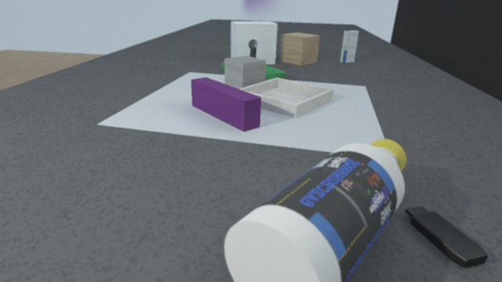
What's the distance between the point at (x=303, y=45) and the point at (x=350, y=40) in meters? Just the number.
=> 0.117
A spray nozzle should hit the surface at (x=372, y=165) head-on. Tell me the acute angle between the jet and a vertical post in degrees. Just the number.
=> 24
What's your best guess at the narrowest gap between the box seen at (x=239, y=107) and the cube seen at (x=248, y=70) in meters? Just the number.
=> 0.067
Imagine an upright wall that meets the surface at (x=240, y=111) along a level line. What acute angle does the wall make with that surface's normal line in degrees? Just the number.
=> 90
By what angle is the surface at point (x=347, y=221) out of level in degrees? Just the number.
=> 45
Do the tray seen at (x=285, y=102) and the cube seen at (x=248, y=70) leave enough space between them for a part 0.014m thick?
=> No.
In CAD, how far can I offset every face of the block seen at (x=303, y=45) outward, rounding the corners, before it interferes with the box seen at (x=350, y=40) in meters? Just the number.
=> 0.054
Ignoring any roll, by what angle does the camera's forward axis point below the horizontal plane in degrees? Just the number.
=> 25
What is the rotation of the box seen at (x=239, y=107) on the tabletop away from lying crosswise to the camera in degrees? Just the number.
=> 50
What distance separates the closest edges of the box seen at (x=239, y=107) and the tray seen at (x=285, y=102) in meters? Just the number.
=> 0.037
